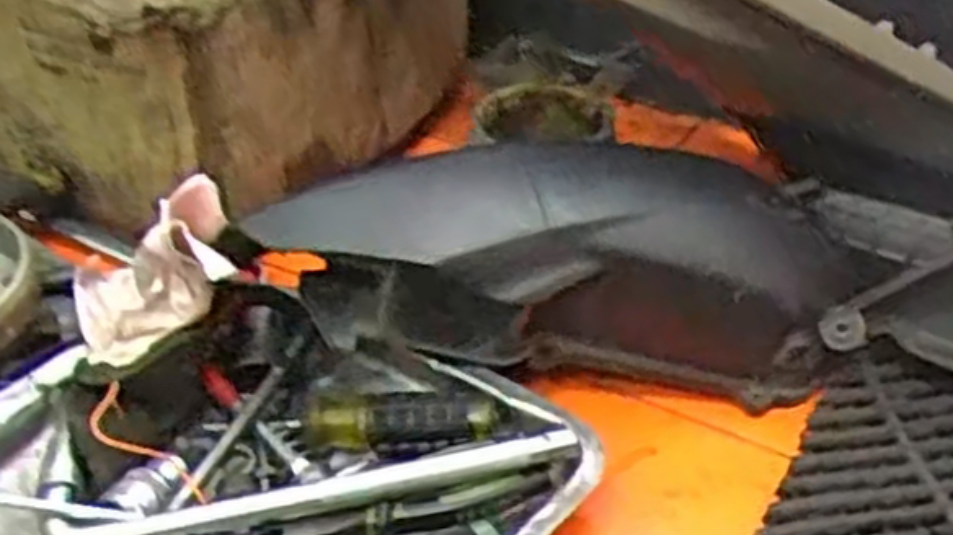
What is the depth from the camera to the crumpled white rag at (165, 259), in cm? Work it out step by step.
Edges: (82, 336), (227, 218)
True span across the line of sight ≈ 10.4 cm
Span in the image = √((227 − 82)² + (336 − 218)²) = 187 px
Focal length ≈ 1160 px
Distance from the camera = focal length × true span / span in the image = 1160 × 10.4 / 187 = 64.5 cm
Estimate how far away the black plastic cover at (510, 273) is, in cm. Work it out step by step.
Edges: (267, 206), (839, 301)
True span across the line of sight ≈ 34.7 cm
Span in the image = √((839 − 267)² + (301 − 206)²) = 580 px
Distance from the camera = focal length × true span / span in the image = 1160 × 34.7 / 580 = 69.4 cm
